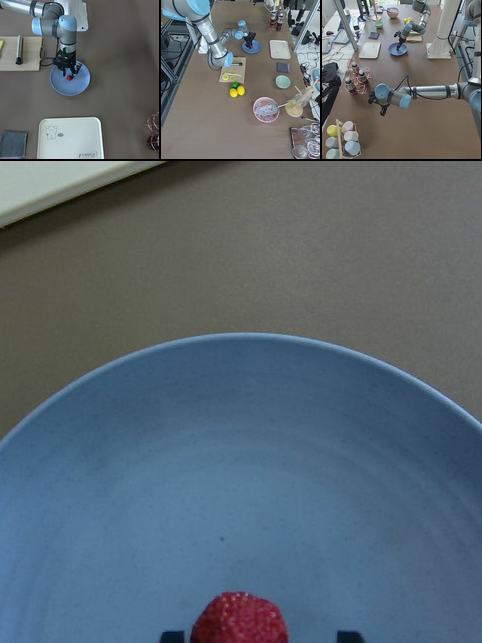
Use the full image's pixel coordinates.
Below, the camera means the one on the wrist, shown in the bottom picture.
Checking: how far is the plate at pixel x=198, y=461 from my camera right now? 18.6 centimetres
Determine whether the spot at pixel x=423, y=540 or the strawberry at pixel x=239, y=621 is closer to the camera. the strawberry at pixel x=239, y=621
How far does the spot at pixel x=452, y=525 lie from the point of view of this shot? 16.6 centimetres
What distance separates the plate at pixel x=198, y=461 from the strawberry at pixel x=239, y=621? 6.2 centimetres
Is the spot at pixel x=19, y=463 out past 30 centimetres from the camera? no
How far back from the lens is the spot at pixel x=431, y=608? 16.2 centimetres
